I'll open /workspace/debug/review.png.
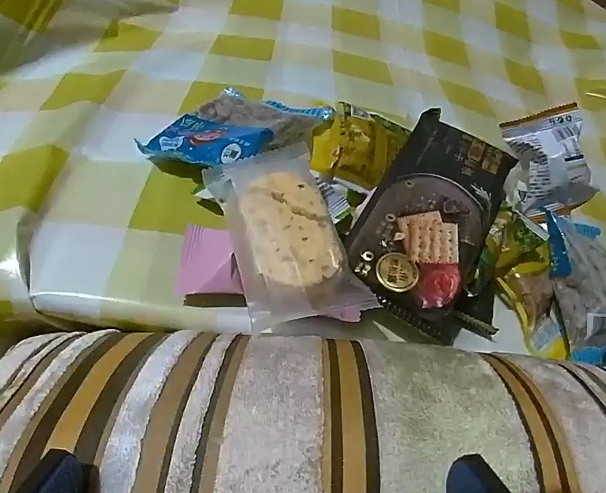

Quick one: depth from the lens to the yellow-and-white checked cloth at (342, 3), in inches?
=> 18.7
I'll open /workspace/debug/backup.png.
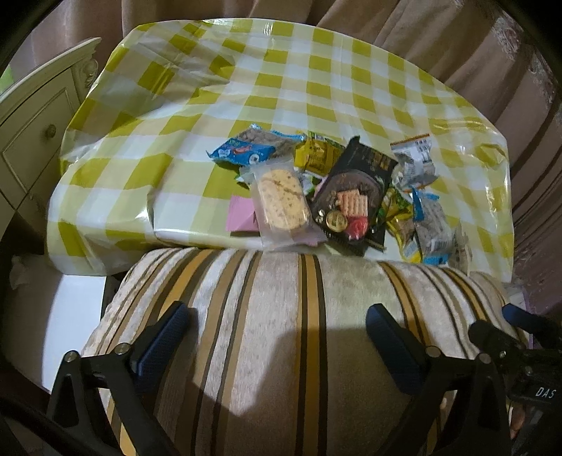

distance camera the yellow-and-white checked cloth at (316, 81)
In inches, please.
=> 15.7
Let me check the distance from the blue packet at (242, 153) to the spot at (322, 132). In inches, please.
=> 6.3
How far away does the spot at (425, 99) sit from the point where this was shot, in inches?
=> 15.9
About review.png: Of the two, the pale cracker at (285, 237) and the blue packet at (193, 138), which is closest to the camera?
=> pale cracker
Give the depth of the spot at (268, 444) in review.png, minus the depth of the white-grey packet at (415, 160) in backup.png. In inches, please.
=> -4.2
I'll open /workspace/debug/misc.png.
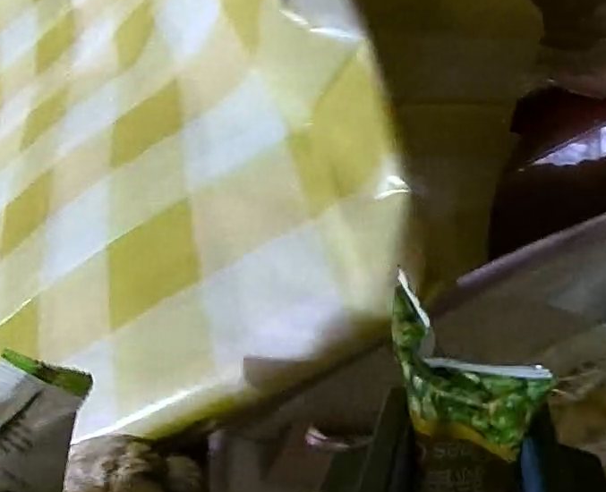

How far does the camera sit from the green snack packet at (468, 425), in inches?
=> 3.9
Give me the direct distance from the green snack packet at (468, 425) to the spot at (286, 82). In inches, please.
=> 8.1
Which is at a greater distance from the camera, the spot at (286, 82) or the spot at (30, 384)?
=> spot at (286, 82)
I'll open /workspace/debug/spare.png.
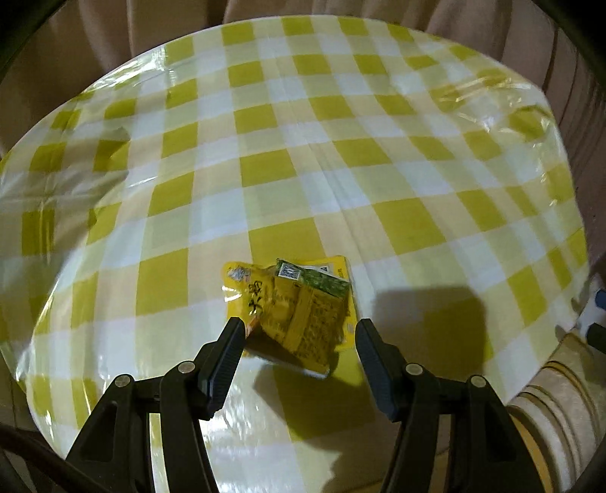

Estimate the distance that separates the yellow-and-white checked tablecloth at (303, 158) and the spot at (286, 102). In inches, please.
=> 5.3
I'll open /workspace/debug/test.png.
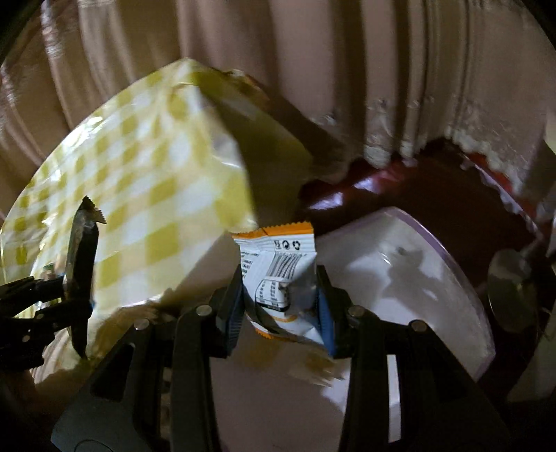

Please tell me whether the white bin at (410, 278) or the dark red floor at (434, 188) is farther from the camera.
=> dark red floor
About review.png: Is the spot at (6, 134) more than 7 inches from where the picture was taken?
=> yes
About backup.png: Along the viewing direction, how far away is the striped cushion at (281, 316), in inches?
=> 4.4
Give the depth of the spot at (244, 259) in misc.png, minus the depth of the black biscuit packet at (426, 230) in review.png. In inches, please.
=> 1.6
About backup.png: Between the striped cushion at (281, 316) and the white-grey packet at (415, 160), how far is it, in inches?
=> 9.5
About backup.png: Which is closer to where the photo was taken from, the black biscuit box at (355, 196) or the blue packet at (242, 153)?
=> black biscuit box
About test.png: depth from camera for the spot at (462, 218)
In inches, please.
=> 33.2
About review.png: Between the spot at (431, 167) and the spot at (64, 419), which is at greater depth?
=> spot at (431, 167)
